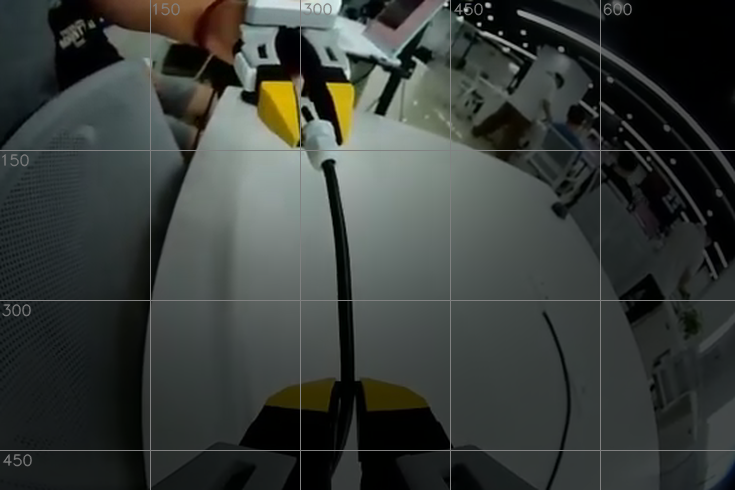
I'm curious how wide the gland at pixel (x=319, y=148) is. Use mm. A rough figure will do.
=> 20 mm
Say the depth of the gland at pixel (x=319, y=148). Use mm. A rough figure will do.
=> 155 mm
